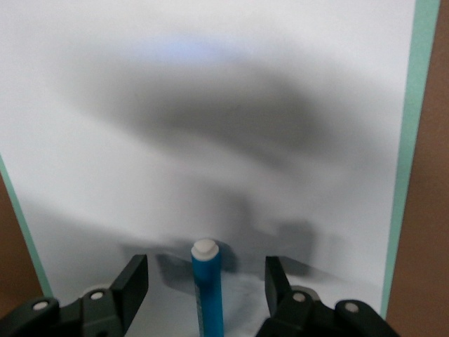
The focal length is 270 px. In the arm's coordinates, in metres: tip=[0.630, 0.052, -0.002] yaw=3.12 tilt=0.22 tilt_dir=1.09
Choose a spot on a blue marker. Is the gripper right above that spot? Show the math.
Blue marker: at (208, 291)
Where the gripper would land: (208, 268)
Gap right in the image ~ 0.002 m
Gap up in the image ~ -0.005 m
Image right, in the arm's axes = (cos(yaw), sin(yaw)) = (cos(3.12), sin(3.12)) = (-1.000, 0.022)
Image up, in the arm's axes = (-sin(yaw), cos(yaw)) = (-0.022, -1.000)
Move = gap right * image right + gap up * image up = 0.002 * (-1.000, 0.022) + (-0.005) * (-0.022, -1.000) = (-0.002, 0.005) m
New position = tip + move = (0.630, 0.052) + (-0.002, 0.005) = (0.628, 0.057) m
Length of the move = sqrt((-0.002)**2 + 0.005**2) = 0.005 m
Lined up (within 0.02 m)? 0.005 < 0.02, so yes
